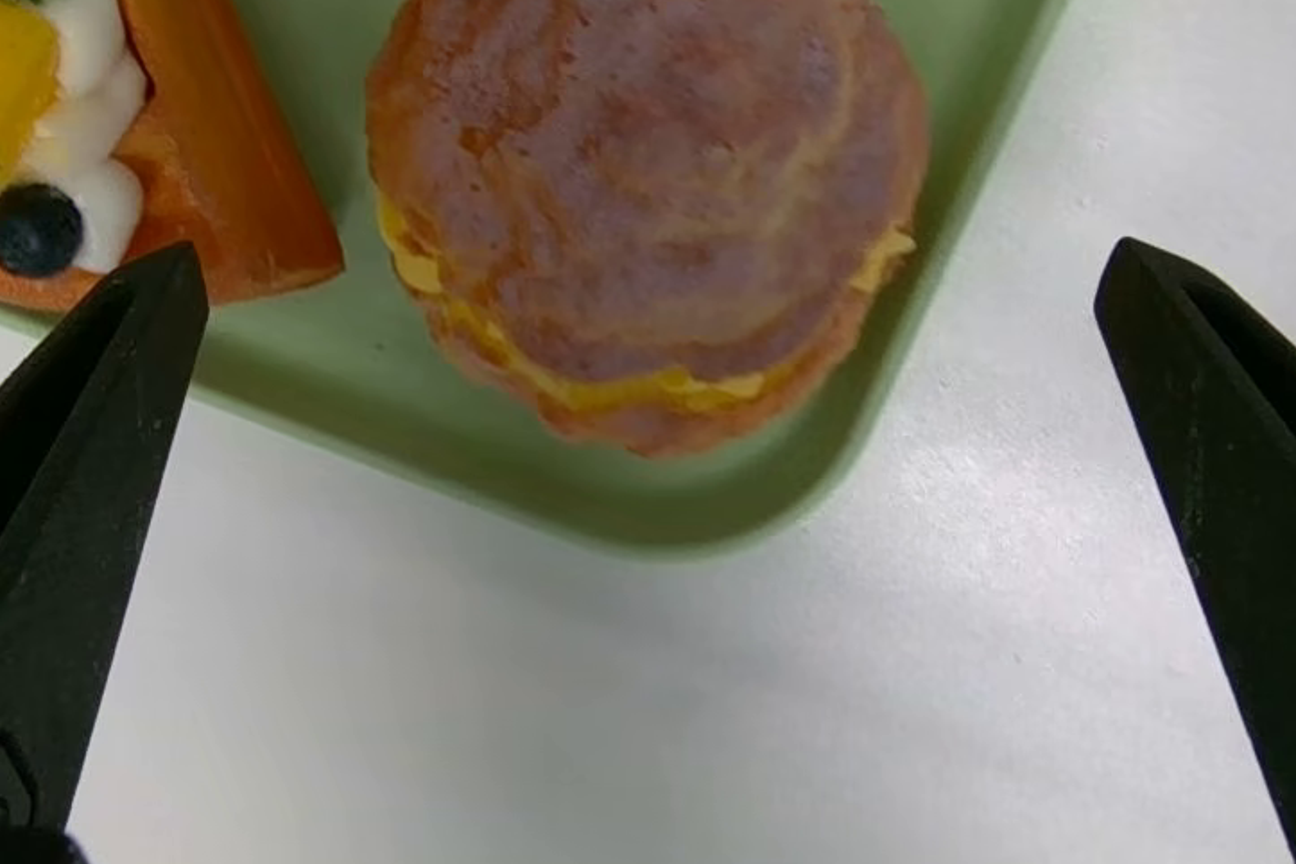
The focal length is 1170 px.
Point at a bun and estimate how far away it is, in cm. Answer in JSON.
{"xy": [644, 151], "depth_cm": 12.8}
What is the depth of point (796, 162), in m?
0.13
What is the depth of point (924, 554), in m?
0.19
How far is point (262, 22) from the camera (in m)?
0.19
